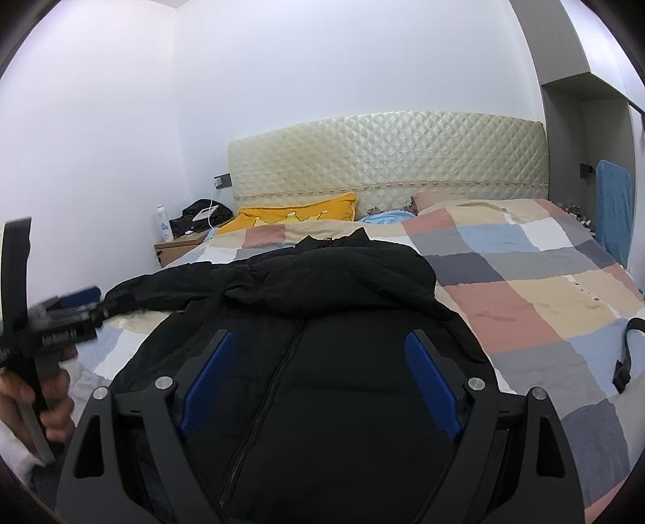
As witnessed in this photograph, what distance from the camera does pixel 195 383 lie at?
7.2 centimetres

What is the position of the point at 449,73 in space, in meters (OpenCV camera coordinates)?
(0.647, -0.953, 0.821)

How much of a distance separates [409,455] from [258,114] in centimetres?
149.4

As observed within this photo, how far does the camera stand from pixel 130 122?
943 millimetres

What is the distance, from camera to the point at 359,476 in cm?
15.6

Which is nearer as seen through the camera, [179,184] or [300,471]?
[300,471]

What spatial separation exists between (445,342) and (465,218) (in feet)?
2.003

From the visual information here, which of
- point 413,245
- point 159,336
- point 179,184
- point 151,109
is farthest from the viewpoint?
point 179,184

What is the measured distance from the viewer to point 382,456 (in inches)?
6.81

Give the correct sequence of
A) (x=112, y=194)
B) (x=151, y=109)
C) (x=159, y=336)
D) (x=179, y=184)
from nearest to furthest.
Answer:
1. (x=159, y=336)
2. (x=112, y=194)
3. (x=151, y=109)
4. (x=179, y=184)

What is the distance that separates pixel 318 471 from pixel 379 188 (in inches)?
43.64

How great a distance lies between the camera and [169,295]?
0.545 meters

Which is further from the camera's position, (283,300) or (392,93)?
(392,93)

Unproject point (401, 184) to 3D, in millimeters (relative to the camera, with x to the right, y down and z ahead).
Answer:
(379, -370, 1056)

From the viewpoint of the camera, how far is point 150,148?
113.8 cm

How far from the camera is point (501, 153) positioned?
0.836 meters

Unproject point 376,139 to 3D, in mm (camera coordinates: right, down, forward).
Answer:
(264, -577, 1017)

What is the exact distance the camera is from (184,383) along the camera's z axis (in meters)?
0.071

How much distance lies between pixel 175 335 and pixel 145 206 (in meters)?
1.198

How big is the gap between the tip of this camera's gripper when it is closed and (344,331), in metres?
0.241

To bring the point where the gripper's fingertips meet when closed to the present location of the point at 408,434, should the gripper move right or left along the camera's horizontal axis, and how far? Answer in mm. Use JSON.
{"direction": "right", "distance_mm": 87}

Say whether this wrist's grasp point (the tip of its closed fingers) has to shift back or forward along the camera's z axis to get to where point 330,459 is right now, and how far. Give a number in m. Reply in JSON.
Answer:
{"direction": "forward", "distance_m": 0.048}

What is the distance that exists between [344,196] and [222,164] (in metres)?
0.837

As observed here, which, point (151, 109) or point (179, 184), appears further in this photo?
point (179, 184)

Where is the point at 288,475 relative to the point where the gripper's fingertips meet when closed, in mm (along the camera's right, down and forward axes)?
(-28, 152, 33)

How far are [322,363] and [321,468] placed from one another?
145 mm

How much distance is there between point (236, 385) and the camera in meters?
0.275
